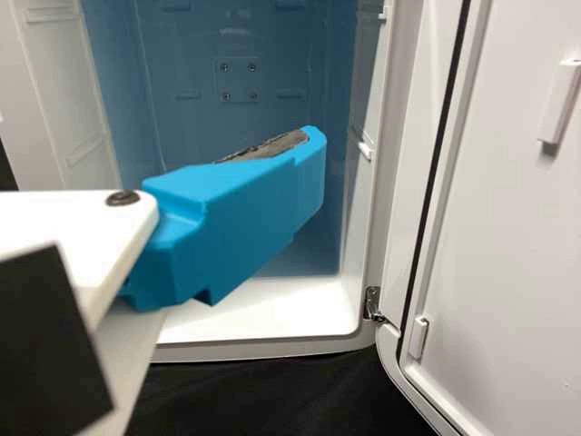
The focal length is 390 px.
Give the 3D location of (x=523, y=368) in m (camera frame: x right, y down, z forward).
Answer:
(0.131, 0.083, 0.221)

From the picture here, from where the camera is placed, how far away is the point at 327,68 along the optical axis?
0.42 meters

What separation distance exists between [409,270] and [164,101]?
1.045ft

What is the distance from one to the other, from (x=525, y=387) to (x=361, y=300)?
133mm

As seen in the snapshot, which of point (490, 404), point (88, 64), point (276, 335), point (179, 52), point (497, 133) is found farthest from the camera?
point (179, 52)

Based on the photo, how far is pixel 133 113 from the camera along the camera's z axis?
0.41 metres

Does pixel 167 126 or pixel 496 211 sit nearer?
pixel 496 211

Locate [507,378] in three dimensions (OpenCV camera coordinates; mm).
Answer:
(128, 93, 232)

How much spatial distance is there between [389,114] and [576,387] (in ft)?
0.59

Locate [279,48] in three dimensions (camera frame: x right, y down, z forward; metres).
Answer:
(-0.008, -0.179, 0.418)

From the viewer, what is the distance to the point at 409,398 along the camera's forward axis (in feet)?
1.02

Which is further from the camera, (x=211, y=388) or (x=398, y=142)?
(x=211, y=388)

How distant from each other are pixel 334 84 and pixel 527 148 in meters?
0.26

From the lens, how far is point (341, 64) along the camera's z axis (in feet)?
1.25

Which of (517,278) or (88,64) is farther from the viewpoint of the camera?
(88,64)

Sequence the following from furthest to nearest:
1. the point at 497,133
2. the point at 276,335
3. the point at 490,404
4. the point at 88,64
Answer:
the point at 276,335, the point at 88,64, the point at 490,404, the point at 497,133

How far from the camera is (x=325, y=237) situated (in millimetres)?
430

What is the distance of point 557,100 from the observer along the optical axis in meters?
0.17

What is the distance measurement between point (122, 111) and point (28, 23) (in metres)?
0.14

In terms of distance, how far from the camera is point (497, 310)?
22.7 cm

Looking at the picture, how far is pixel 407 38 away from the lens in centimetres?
23.3

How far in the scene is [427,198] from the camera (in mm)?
248

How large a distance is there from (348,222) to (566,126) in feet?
0.69
